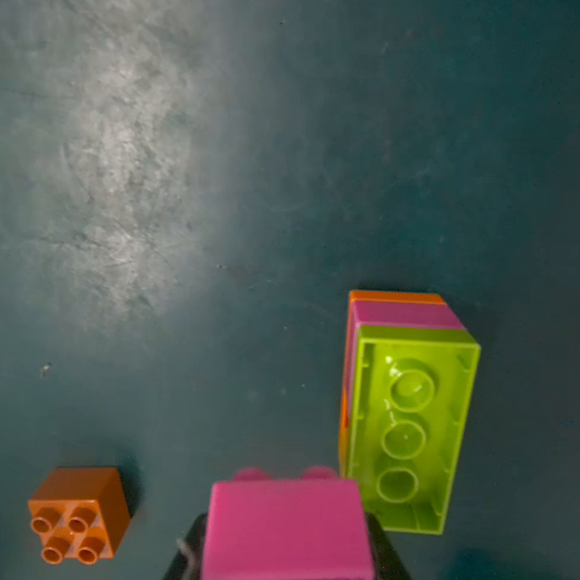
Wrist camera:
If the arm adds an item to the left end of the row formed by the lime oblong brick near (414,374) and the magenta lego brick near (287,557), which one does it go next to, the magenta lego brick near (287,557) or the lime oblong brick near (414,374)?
The magenta lego brick
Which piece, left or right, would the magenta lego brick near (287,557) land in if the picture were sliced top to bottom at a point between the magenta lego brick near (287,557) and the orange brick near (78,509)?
Right
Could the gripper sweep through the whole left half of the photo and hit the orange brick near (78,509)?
Yes
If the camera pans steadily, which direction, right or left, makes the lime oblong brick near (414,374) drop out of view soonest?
Left
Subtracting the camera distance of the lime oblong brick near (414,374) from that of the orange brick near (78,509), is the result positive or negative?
Positive
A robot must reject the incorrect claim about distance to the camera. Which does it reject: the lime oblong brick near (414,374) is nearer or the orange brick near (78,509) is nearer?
The orange brick is nearer
